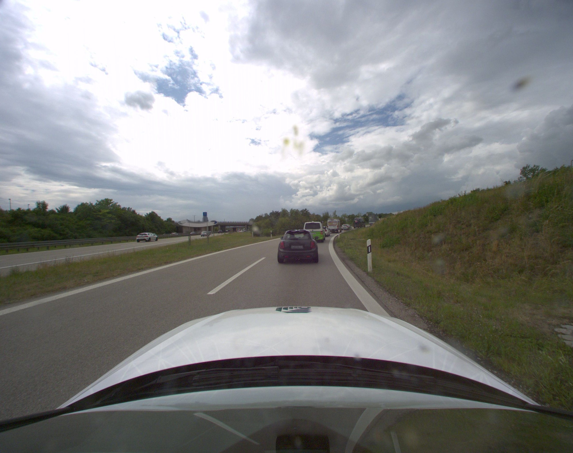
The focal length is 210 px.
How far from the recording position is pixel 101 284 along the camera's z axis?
5925mm

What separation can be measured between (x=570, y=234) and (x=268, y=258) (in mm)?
9695

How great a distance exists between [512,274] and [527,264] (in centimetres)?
88

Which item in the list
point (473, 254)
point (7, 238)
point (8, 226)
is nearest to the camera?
point (473, 254)

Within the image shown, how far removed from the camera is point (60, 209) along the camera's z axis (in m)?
68.7

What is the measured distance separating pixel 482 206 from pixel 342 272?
27.8 ft

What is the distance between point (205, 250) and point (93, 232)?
195 ft

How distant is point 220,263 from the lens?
30.1ft

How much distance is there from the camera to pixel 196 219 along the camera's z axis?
22.8 metres

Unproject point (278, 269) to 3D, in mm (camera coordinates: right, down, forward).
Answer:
(-449, 1603, 7824)

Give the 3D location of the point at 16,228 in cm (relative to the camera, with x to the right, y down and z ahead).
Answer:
(-4967, 55, 3883)

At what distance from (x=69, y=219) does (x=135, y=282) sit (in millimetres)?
66301

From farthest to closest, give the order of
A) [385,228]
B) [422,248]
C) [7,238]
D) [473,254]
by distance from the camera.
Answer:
[7,238] > [385,228] > [422,248] > [473,254]

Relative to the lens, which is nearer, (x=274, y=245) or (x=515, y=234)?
(x=515, y=234)

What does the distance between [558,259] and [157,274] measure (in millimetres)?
11074

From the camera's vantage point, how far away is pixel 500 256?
257 inches

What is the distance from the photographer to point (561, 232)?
18.6 feet

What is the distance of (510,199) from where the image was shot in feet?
29.1

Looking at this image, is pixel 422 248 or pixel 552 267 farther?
pixel 422 248

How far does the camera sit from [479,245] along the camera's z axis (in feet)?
25.6

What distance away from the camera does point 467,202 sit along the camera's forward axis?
38.2ft

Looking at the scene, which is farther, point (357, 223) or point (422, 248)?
point (357, 223)

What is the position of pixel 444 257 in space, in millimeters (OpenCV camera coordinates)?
(6256, 1287, 8725)
